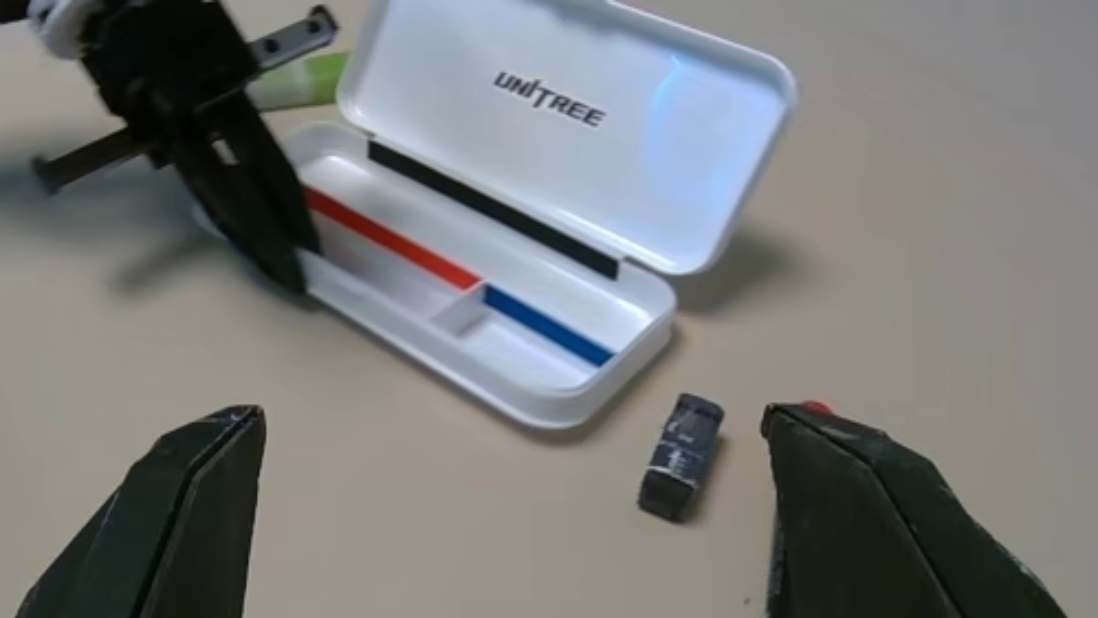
Would you mind estimating how wide the small dark block is?
A. 1.2 inches
B. 2.2 inches
C. 0.7 inches
Answer: C. 0.7 inches
What's the camera depth reading for the small dark block?
A. 23.1 inches
B. 15.6 inches
C. 34.2 inches
D. 10.6 inches
Answer: D. 10.6 inches
distance camera the pencil case
A. 14.3 inches
B. 31.2 inches
Answer: A. 14.3 inches
Estimate how far the pencil case lies from the small dark block in the physical scene.
A. 5.4 inches
B. 7.6 inches
Answer: A. 5.4 inches
